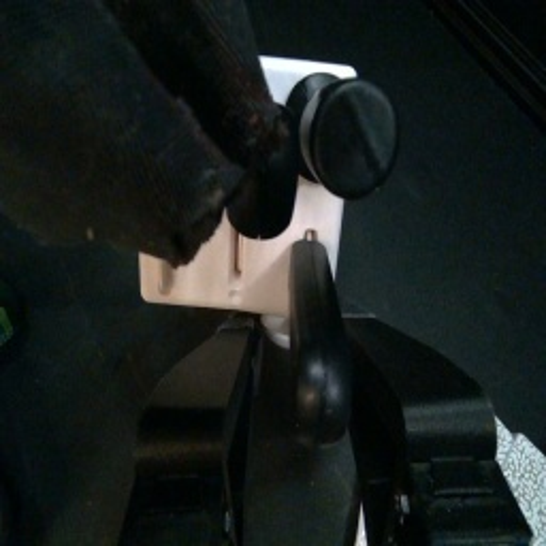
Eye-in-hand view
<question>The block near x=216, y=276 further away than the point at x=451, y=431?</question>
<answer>Yes</answer>
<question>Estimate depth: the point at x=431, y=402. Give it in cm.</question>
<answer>7.3 centimeters</answer>
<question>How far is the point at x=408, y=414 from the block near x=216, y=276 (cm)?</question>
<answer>7.1 centimeters</answer>
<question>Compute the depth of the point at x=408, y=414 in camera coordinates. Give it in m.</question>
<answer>0.072 meters</answer>
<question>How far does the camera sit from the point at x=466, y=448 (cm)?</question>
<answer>7.1 centimeters</answer>
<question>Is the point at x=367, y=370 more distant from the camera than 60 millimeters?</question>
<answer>Yes</answer>
